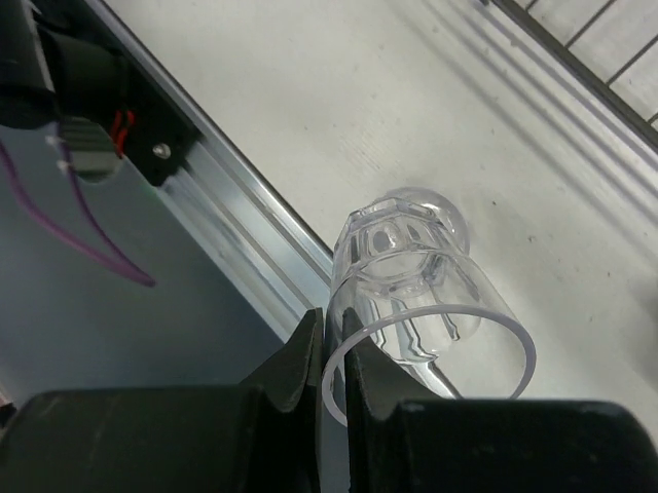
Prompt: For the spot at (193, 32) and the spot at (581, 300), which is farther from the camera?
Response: the spot at (193, 32)

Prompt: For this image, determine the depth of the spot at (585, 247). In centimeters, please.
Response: 25.1 cm

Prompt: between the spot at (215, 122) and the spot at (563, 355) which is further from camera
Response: the spot at (215, 122)

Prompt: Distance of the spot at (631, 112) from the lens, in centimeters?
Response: 22.5 cm

